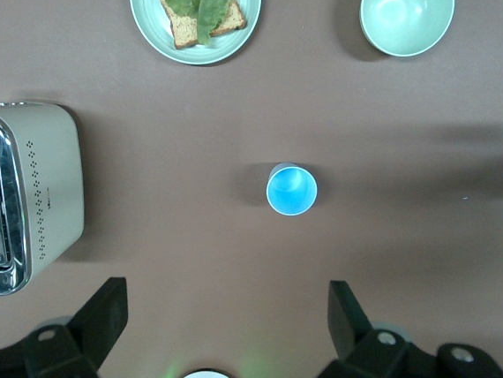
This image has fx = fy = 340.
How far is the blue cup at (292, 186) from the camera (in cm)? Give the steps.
Real size ≈ 8.5 cm
Opposite edges: (280, 212), (302, 167)
Size in pixels = √((302 − 280)² + (212 − 167)²) = 50 px
Depth = focal length × real size ÷ size in pixels = 340 × 8.5 ÷ 50 = 57.8 cm
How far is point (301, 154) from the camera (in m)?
0.593
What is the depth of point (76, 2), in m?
0.536
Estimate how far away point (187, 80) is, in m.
0.564
